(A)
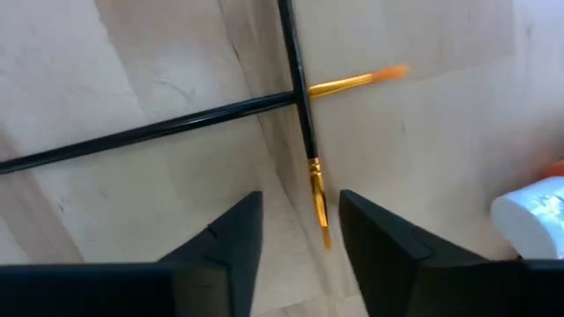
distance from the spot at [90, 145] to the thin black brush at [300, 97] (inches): 2.9
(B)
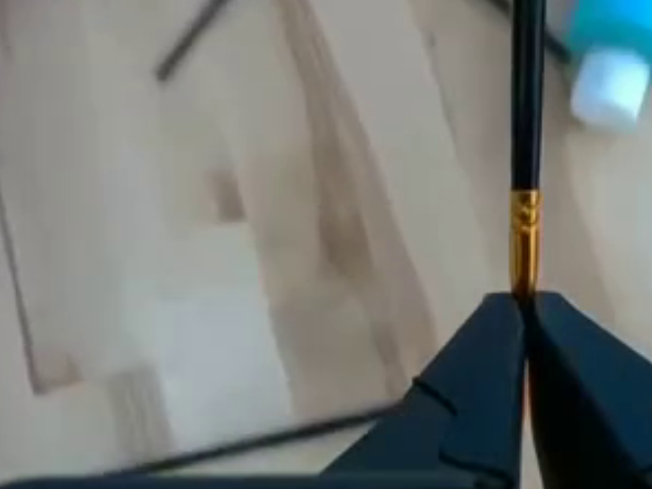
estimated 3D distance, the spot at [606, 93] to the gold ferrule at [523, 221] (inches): 7.2
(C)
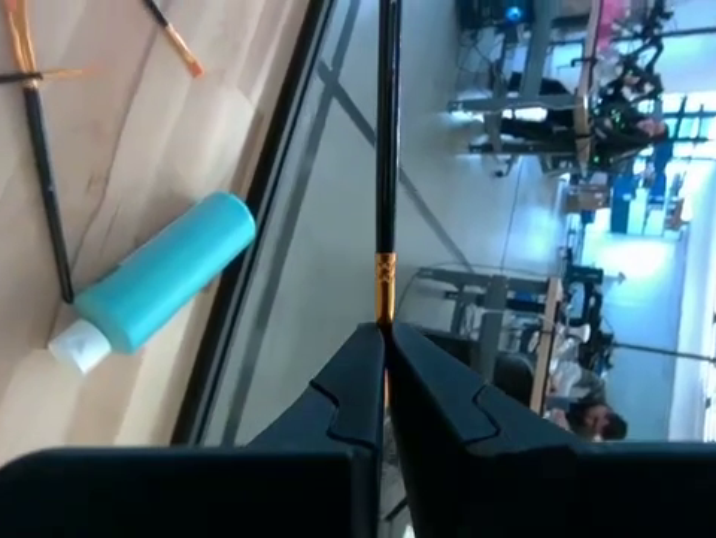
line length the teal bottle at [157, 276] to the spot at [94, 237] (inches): 2.0
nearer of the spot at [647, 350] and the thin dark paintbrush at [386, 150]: thin dark paintbrush at [386, 150]
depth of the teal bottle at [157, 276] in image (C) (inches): 12.3
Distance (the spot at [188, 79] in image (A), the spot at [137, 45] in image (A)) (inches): 0.7
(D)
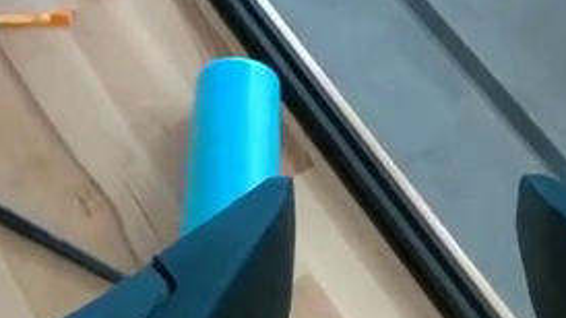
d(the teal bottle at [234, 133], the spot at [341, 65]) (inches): 50.8
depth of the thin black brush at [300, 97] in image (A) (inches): 3.8
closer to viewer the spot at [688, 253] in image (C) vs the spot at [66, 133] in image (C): spot at [66, 133] in image (C)
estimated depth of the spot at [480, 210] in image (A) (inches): 4.7
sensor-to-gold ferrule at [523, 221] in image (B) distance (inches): 3.9
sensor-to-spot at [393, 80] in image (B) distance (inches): 11.7
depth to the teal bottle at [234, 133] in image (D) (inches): 14.2
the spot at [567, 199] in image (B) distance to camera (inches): 11.2
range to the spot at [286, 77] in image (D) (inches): 17.0
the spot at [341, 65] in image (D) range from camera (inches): 63.9
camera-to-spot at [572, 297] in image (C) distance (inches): 117.3
